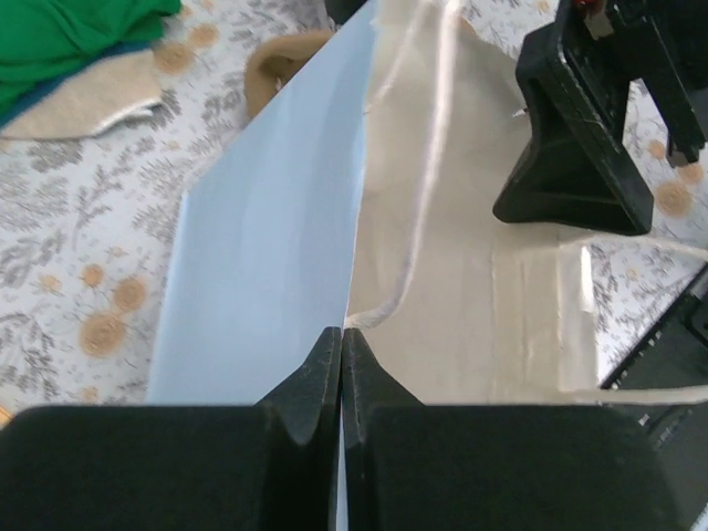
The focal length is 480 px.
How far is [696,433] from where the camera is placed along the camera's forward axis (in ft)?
1.364

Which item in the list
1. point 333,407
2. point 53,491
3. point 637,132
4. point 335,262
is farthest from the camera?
point 637,132

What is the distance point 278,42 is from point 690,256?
17.30 inches

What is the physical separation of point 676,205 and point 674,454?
0.790 ft

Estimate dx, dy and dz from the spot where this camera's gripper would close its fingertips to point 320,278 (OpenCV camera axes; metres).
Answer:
(-0.010, -0.016, 0.029)

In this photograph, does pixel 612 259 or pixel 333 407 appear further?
pixel 612 259

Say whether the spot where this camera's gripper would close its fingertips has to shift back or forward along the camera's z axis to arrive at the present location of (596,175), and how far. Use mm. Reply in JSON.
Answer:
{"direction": "forward", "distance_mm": 53}

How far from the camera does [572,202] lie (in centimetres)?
22.4

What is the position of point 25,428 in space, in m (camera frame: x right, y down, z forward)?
(-0.023, 0.012, 0.033)

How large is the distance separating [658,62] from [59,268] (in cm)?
46.2

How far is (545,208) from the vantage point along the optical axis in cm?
23.7

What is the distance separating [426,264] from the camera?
30.5cm

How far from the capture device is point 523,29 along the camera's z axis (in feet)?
1.730

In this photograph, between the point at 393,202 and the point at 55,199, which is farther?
the point at 55,199

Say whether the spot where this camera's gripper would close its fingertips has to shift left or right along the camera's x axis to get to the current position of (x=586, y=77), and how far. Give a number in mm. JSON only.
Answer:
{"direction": "right", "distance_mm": 81}

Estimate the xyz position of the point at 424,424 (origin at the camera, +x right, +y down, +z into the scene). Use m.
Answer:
(0.005, 0.011, 0.034)

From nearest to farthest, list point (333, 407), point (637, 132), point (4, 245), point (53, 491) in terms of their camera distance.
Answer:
point (53, 491), point (333, 407), point (4, 245), point (637, 132)

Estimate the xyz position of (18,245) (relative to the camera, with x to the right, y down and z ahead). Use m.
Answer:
(-0.308, -0.019, 0.430)

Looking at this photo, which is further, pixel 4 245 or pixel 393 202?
pixel 4 245

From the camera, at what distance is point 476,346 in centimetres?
28.4

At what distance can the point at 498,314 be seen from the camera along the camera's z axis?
281 mm

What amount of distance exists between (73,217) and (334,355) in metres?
0.420

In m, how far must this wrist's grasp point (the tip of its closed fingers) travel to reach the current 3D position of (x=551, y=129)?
0.117

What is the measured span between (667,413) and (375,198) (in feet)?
1.127

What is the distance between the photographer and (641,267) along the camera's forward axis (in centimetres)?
46.0

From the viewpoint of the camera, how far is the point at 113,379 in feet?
1.325

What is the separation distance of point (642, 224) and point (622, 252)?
298mm
